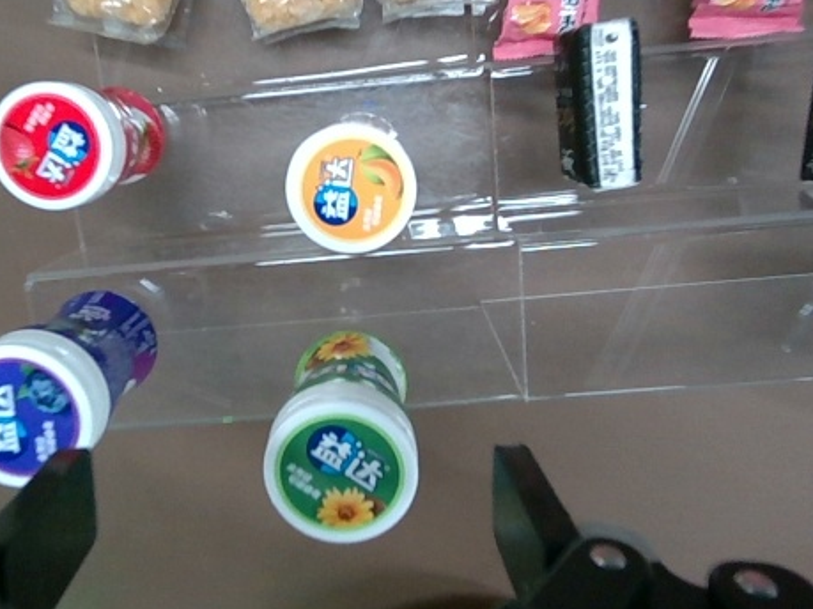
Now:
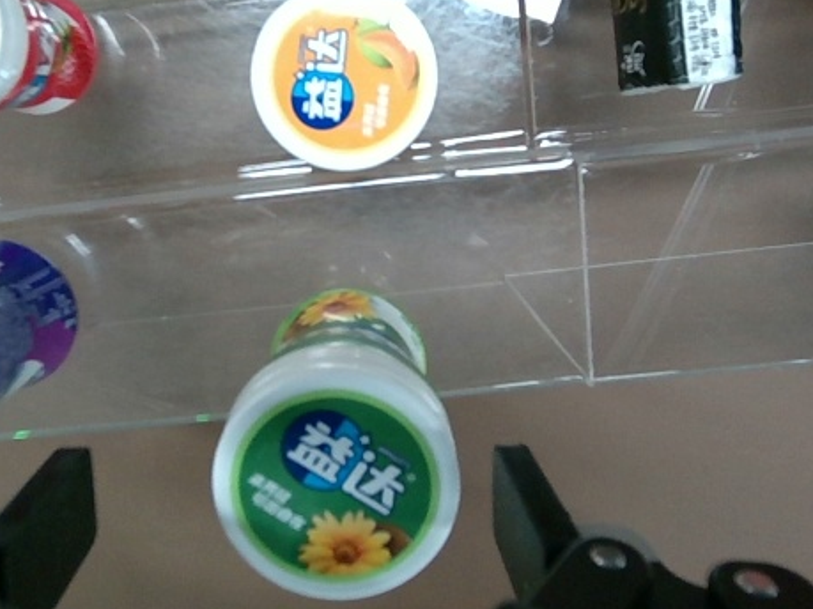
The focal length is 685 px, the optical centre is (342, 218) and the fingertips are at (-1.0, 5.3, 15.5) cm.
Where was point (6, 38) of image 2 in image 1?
[114, 155]
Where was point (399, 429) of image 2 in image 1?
[380, 438]
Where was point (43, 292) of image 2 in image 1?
[137, 331]
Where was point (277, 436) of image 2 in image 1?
[304, 441]
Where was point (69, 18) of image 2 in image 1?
[146, 116]
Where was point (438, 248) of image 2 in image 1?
[417, 299]
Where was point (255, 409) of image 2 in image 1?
[290, 425]
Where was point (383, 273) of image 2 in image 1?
[378, 315]
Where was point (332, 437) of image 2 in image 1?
[338, 442]
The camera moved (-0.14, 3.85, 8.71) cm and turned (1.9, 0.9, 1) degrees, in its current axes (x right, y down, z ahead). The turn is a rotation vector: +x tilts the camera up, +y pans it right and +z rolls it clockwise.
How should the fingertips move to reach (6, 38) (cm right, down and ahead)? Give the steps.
Match in image 1: (114, 155)
Lens distortion: small
Corrected for the turn = (114, 155) rotated by (-1.9, -0.9, -1) degrees = (102, 182)
Shift in y = 182 − 38 = 144 px
Pixels from centre = 182 − 218 = -36 px
Depth = (focal length × move down − pixels from centre × move ahead) ÷ shift = (685 × 3.85 − (-36) × 8.71) ÷ 144 = (2637.25 − (-313.56)) ÷ 144 = 2950.81 ÷ 144 = 20.5 cm
Right of the camera ≈ -10.2 cm
Down from the camera ≈ -5.5 cm
From the fingertips = (right, down, depth) − fingertips = (-10.2, -5.5, 20.5) − (-1.0, 5.3, 15.5) = (-9.2, -10.8, 5.0) cm
Between the fingers? no
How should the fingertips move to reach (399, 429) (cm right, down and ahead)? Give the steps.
Match in image 1: (380, 438)
Lens distortion: small
Corrected for the turn = (380, 438) rotated by (-1.9, -0.9, -1) degrees = (374, 463)
Shift in y = 463 − 429 = 34 px
Pixels from centre = 463 − 218 = 245 px
Depth = (focal length × move down − pixels from centre × move ahead) ÷ shift = (685 × 3.85 − 245 × 8.71) ÷ 34 = (2637.25 − 2133.95) ÷ 34 = 503.3 ÷ 34 = 14.8 cm
Right of the camera = (x − centre x) × depth ÷ focal length = (399 − 342) × 14.8 ÷ 685 = 1.2 cm
Down from the camera = (y − centre y) × depth ÷ focal length = (429 − 218) × 14.8 ÷ 685 = 4.6 cm
From the fingertips = (right, down, depth) − fingertips = (1.2, 4.6, 14.8) − (-1.0, 5.3, 15.5) = (2.2, -0.7, -0.7) cm
Between the fingers? maybe
